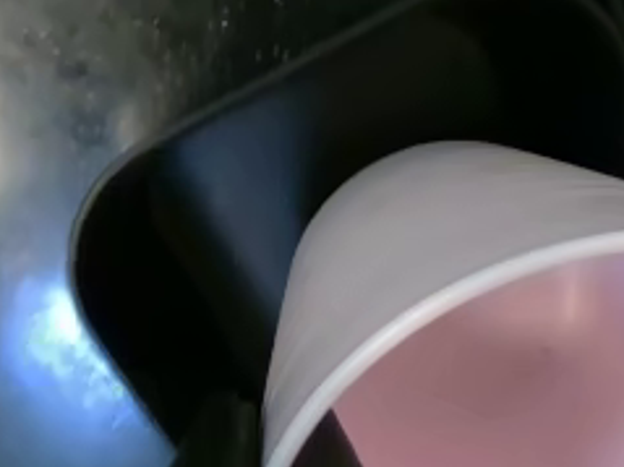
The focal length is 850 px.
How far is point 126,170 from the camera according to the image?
0.161m

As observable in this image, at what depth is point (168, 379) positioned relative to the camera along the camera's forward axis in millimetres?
176

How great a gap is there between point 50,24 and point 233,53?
0.035 m

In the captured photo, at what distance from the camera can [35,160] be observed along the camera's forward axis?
158 mm

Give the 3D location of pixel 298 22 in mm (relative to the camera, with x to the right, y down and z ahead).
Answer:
(-3, -40, 160)

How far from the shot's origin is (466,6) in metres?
0.162

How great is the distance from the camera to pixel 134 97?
15.7 centimetres

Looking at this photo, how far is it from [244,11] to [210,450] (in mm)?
95

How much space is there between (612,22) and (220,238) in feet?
0.277

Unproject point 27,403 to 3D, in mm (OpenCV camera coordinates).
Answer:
(-60, 35, 173)

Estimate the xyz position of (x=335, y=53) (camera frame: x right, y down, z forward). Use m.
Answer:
(0.004, -0.035, 0.162)

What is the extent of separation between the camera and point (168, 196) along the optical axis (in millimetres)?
165

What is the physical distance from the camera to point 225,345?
17.6cm

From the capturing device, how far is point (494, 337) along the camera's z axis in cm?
16.3

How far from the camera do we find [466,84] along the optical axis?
0.168m
